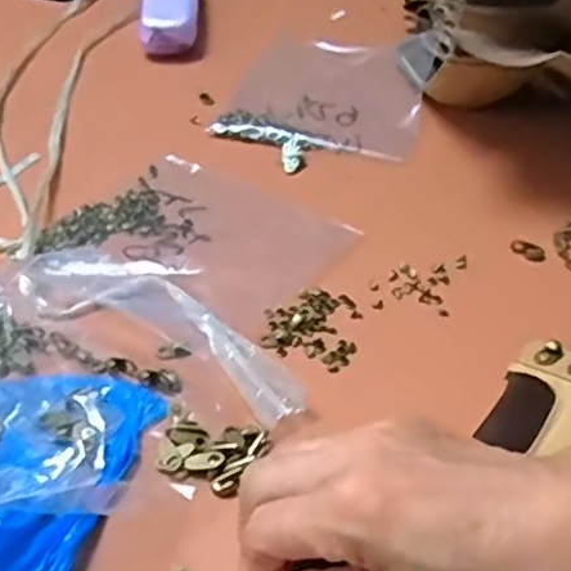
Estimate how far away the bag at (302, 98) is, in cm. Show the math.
Endpoints: (212, 122), (416, 140)
Real size ≈ 15.1 cm
Apparent size = √((416 − 212)² + (140 − 122)²) = 205 px
Focal length ≈ 790 px
Depth = focal length × real size ÷ apparent size = 790 × 15.1 ÷ 205 = 58.2 cm
